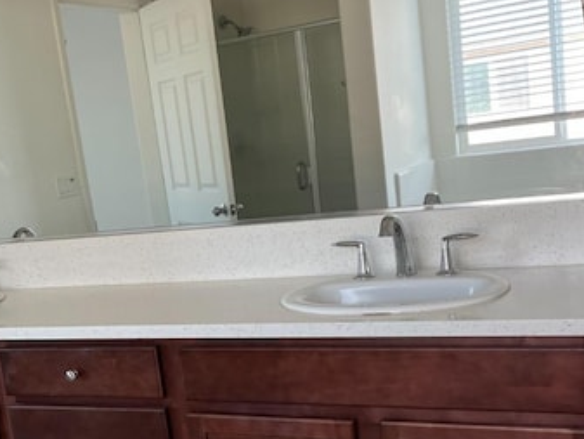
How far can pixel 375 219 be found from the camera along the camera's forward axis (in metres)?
2.20

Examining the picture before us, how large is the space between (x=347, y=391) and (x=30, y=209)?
132 cm

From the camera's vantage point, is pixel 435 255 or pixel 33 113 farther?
pixel 33 113

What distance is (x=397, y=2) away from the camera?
2.15m

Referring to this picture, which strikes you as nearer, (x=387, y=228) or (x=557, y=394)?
(x=557, y=394)

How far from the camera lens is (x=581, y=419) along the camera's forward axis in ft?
5.16

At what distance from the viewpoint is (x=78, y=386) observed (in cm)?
194

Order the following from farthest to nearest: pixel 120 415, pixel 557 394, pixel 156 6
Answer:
pixel 156 6
pixel 120 415
pixel 557 394

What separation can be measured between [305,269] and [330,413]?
596 mm

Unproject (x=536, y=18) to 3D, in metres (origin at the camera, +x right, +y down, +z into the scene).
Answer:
(0.55, -0.45, 2.04)

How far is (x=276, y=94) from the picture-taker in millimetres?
2246

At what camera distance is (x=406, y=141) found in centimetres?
216

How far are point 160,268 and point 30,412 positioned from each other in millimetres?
579

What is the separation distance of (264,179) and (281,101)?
0.21 metres

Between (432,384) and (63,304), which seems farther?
(63,304)

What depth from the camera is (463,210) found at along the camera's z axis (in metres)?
2.13

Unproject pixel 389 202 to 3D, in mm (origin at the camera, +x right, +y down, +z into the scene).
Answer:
(240, -42, 2197)

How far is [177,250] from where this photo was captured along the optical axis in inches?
93.7

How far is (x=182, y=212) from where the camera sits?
94.6 inches

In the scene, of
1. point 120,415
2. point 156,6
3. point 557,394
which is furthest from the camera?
point 156,6

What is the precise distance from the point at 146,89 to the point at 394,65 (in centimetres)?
71

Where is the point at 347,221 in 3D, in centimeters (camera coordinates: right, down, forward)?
(14, 1, 222)

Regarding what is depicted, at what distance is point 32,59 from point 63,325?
998mm
